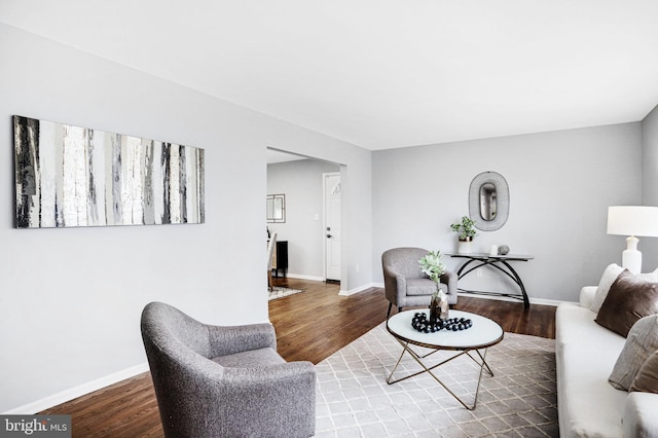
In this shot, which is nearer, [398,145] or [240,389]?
[240,389]

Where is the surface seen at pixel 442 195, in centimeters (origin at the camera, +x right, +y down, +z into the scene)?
(183, -37, 575)

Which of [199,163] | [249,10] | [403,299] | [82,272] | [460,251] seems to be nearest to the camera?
[249,10]

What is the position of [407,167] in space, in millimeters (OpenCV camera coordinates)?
(1333, -880, 6059)

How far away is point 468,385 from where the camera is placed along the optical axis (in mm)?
2611

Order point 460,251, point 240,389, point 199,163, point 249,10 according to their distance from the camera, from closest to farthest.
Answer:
point 240,389
point 249,10
point 199,163
point 460,251

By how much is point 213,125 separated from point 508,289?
4.59m

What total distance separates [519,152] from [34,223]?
5541 mm

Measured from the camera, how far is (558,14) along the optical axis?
2.09 meters

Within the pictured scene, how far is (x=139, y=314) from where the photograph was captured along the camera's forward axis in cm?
282

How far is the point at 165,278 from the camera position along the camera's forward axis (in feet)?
9.81

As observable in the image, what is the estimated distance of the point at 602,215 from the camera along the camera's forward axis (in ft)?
15.4

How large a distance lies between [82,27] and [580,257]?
5809 millimetres

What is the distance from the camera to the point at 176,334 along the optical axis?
5.87ft

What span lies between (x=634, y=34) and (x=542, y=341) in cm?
268

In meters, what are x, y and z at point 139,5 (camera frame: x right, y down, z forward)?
(-1.05, -1.18, 1.98)

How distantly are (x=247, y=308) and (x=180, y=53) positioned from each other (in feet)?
8.07

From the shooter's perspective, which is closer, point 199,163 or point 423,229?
point 199,163

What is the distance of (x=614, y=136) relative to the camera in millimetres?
4602

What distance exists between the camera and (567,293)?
490cm

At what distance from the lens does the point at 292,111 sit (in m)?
3.96

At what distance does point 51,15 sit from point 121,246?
1.52 m
